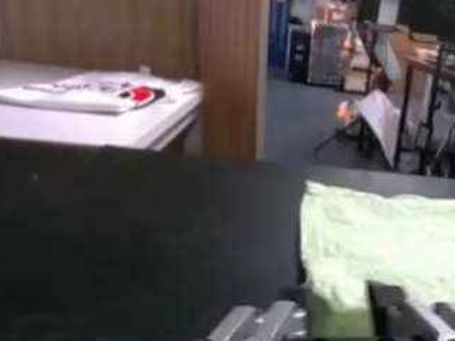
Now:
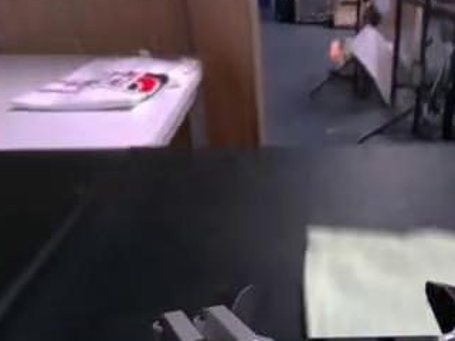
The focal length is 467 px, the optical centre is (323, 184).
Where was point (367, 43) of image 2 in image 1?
[375, 105]
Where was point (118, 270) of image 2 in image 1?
[47, 262]
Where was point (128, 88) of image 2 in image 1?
[119, 95]
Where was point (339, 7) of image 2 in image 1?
[350, 72]
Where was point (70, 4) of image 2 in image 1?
[80, 21]
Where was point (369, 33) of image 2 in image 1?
[377, 96]
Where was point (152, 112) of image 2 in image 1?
[140, 121]
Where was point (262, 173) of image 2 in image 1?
[247, 184]
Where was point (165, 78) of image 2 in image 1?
[161, 93]
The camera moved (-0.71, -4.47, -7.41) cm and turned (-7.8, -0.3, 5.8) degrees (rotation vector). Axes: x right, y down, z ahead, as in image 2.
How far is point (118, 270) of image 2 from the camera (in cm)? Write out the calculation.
Same point in image 1: (47, 262)
Lens distortion: small
With the camera's turn undone = (47, 262) rotated by (7.8, 0.3, -5.8) degrees = (61, 224)
Parallax in x = 61 - 118 = -57 px
Pixels from centre = 61 - 323 = -262 px
Depth = (focal length * move right - pixels from centre * move ahead) / parallax = (467 * (-0.71) - (-262) * (-7.41)) / (-57) = (-331.57 - 1941.42) / (-57) = -2272.99 / (-57) = 39.9 cm
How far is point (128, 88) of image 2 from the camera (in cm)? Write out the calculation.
Same point in image 1: (119, 95)
Lens distortion: small
With the camera's turn undone = (119, 95) rotated by (7.8, 0.3, -5.8) degrees = (104, 49)
Parallax in y = 49 - 88 = -39 px
Pixels from centre = 49 - 184 = -135 px
Depth = (focal length * move down - pixels from centre * move ahead) / parallax = (467 * (-4.47) - (-135) * (-7.41)) / (-39) = (-2087.49 - 1000.35) / (-39) = -3087.84 / (-39) = 79.2 cm
